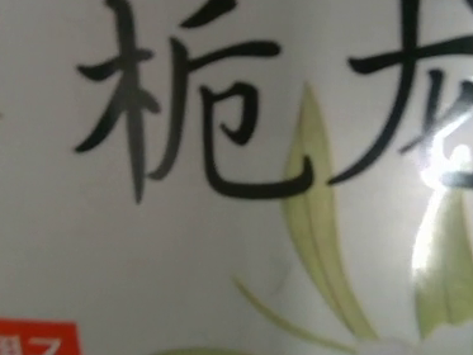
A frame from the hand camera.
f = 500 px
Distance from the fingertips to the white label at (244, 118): 2.7 in.
